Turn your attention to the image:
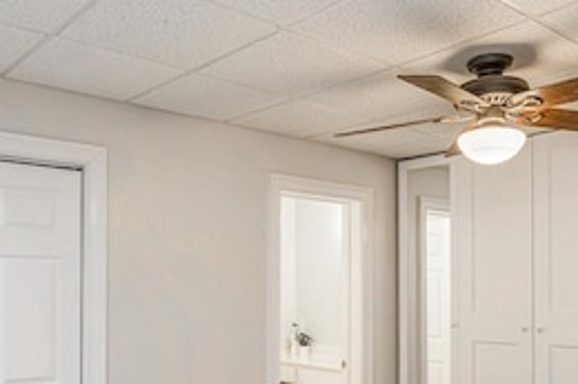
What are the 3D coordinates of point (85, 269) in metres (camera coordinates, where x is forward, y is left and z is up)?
(3.34, 1.03, -0.40)

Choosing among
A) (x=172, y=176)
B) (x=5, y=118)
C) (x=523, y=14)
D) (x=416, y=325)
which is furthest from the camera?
(x=416, y=325)

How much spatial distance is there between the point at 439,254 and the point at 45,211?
3991 millimetres

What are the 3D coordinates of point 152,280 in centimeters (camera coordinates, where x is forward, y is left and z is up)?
(354, 73, -48)

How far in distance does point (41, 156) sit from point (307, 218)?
10.4 ft

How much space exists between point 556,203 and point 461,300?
852 mm

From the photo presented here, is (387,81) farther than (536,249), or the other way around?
(536,249)

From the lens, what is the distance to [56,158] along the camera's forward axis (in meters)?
3.26

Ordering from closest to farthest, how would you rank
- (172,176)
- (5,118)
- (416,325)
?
(5,118) < (172,176) < (416,325)

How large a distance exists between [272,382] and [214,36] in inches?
87.1

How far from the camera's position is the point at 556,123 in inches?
114

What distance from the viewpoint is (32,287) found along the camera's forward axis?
3.16 meters

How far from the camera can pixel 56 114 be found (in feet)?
10.8

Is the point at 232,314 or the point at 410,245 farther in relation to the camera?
the point at 410,245

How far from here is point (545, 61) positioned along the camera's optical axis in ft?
9.77

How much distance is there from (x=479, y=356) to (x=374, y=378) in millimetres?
804

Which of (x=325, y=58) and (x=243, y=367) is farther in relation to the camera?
(x=243, y=367)

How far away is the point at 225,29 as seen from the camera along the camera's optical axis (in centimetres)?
262

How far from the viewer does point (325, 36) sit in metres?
2.69

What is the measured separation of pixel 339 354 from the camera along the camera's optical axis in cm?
531

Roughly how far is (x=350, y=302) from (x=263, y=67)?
221 cm

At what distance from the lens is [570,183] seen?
12.9 ft

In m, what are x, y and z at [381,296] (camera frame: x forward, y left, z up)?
(4.79, -0.65, -0.76)
